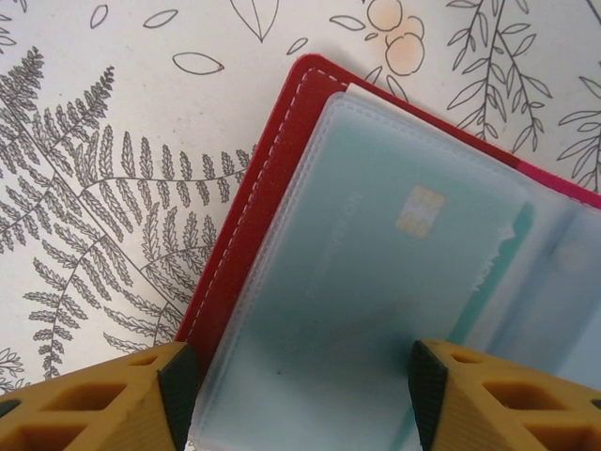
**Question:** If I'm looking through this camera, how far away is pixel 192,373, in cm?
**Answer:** about 9.2 centimeters

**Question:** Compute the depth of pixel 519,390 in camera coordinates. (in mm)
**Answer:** about 71 millimeters

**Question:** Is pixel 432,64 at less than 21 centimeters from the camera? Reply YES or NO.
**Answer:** YES

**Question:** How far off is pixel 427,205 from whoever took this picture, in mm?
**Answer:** about 86 millimeters

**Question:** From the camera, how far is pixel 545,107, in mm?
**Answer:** about 88 millimeters

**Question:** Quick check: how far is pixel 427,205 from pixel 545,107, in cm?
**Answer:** about 3.7 centimeters

